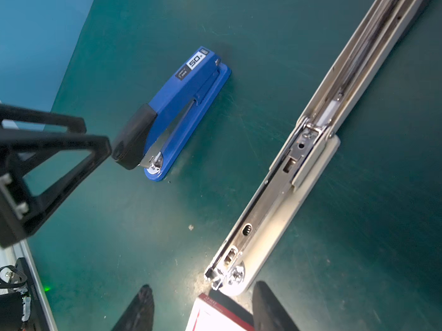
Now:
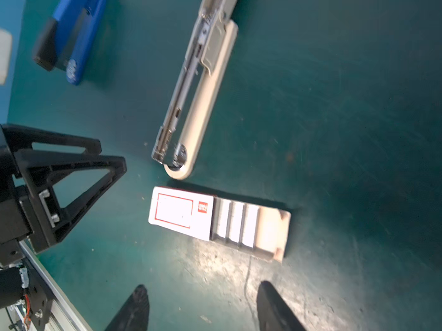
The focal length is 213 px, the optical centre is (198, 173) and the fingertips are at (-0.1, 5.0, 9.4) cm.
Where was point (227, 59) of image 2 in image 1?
[318, 176]
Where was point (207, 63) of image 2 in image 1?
[295, 180]
